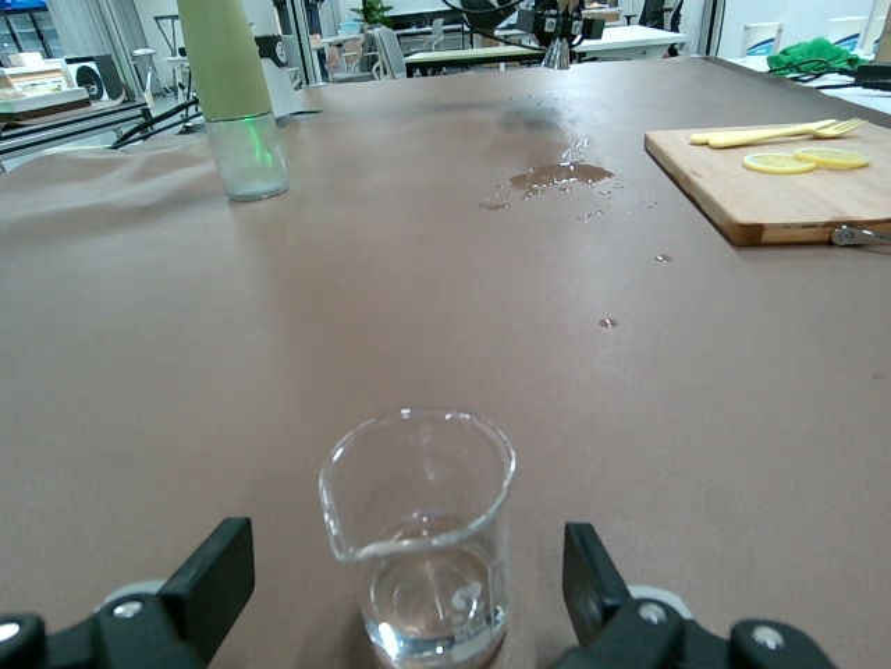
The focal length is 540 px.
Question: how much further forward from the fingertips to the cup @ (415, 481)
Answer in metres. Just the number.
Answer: 0.043

